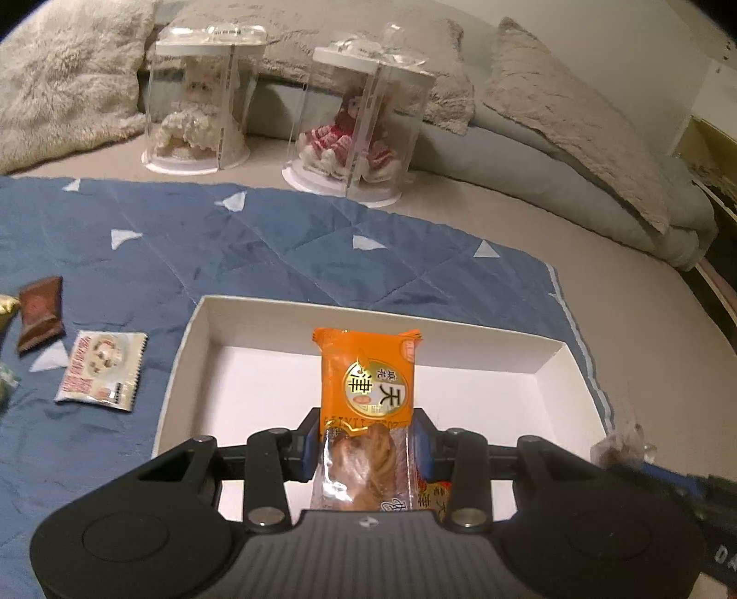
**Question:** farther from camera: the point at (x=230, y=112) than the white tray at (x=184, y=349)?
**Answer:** Yep.

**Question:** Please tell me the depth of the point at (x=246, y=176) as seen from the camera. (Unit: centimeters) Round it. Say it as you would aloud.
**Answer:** Forty-eight centimetres.

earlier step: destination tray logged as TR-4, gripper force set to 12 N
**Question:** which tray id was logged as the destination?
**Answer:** the destination tray was logged as TR-4.

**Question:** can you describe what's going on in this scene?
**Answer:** a black gripper is holding an orange and clear snack packet over a white open box on a blue quilted cover. a few other small packets lie off to the left. behind them are cushions and two clear display cases with dolls inside.

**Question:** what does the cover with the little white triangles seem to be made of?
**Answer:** quilted fabric

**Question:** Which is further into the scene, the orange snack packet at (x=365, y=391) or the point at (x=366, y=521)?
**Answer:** The orange snack packet at (x=365, y=391).

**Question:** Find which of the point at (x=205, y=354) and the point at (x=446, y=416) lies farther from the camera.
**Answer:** The point at (x=446, y=416).

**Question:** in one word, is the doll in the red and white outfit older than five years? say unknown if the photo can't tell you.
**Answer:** unknown

